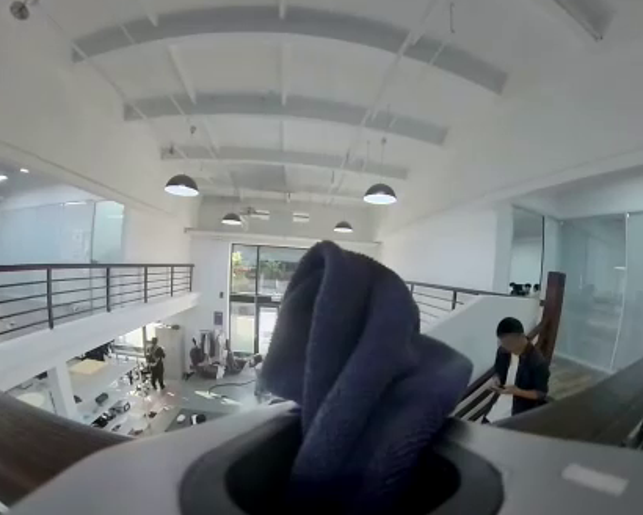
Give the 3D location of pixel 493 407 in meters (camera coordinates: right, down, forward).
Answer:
(1.411, 1.201, 1.416)

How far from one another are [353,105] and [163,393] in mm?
7076

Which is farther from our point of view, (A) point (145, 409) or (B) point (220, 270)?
(B) point (220, 270)

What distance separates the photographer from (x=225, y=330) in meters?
6.143

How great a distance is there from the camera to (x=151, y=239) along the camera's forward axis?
4.389 meters

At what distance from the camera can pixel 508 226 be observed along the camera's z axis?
2.413 m

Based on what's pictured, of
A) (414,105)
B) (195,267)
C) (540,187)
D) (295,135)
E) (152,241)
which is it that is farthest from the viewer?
(195,267)

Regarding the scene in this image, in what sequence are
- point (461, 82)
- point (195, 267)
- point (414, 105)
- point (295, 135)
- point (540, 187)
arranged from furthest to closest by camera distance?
1. point (195, 267)
2. point (295, 135)
3. point (414, 105)
4. point (461, 82)
5. point (540, 187)

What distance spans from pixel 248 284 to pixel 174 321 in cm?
231.8

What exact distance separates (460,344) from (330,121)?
3046 millimetres

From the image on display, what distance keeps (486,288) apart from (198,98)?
14.519 ft

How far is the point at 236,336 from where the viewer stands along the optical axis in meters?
6.344

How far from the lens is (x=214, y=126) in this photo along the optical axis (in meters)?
3.395

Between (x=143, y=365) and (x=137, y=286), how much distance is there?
279.0 centimetres

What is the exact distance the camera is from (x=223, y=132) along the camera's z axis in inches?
140.45

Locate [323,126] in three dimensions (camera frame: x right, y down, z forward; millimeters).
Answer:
(14, -1961, 3384)

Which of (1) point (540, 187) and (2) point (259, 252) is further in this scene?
(2) point (259, 252)

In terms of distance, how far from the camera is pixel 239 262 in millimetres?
6357

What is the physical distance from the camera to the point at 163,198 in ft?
14.538

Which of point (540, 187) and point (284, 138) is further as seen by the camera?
point (284, 138)

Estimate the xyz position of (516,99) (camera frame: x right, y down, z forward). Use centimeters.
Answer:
(198.6, -175.4, 184.2)

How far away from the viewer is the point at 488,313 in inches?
57.28

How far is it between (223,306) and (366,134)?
5351mm
